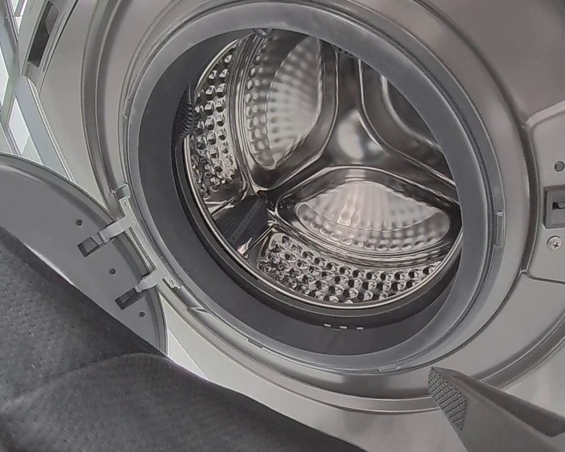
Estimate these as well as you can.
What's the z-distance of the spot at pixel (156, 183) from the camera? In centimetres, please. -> 28.2 centimetres.
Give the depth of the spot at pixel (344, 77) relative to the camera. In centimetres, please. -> 38.2 centimetres.
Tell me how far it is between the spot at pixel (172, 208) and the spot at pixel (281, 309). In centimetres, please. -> 18.2 centimetres.
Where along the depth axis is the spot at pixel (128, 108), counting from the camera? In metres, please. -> 0.209 metres.
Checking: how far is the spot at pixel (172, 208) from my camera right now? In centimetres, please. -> 31.1 centimetres.
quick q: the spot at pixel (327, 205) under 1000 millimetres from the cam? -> Yes.
